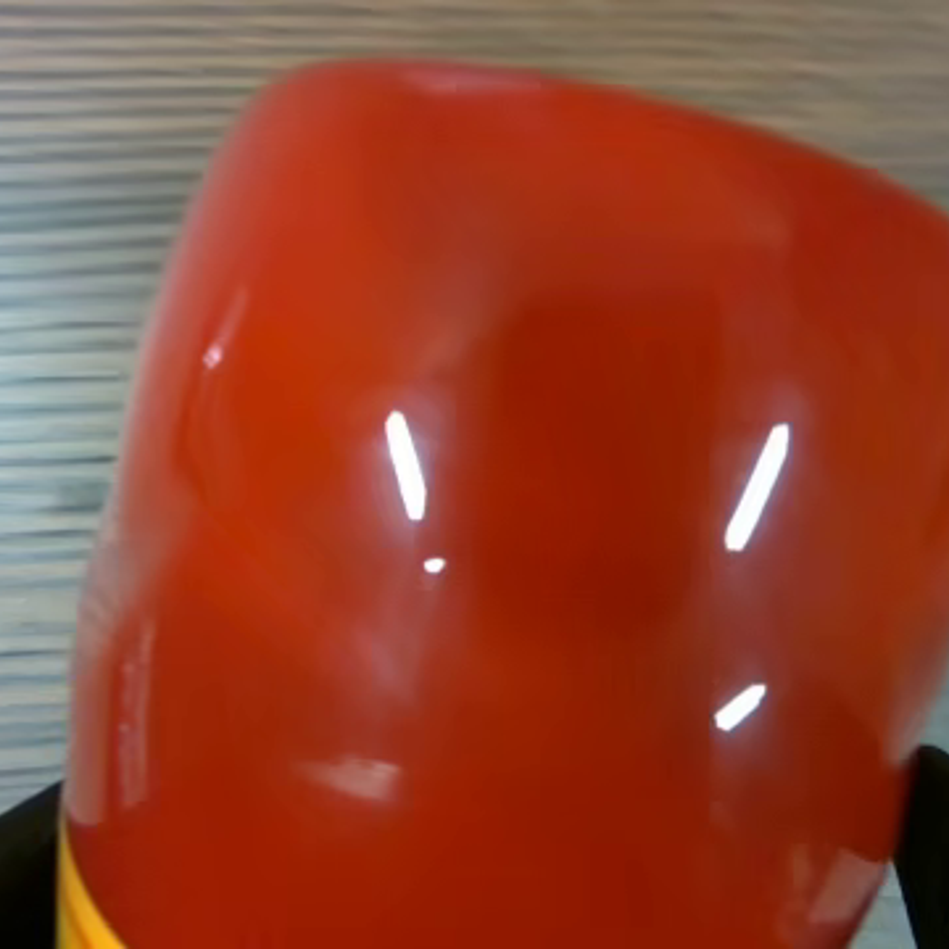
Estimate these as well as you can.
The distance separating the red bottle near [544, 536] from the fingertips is 28 millimeters.
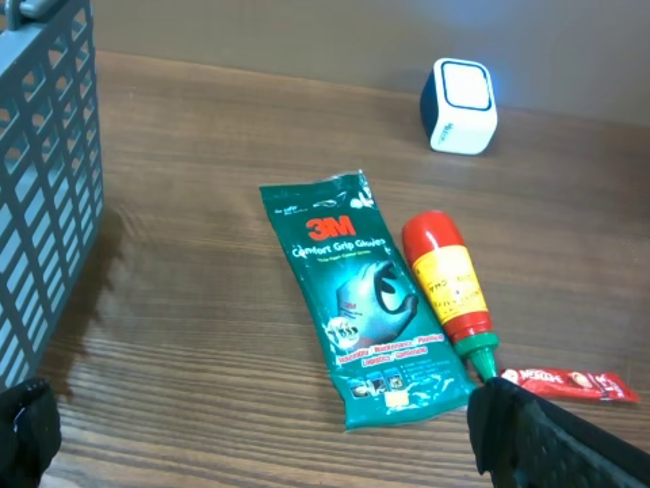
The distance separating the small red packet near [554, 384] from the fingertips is 434 millimeters.
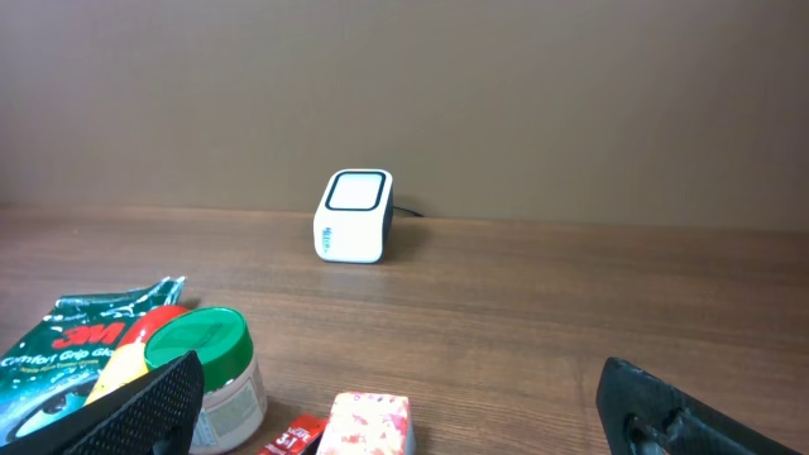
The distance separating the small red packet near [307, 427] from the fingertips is 232 millimeters.
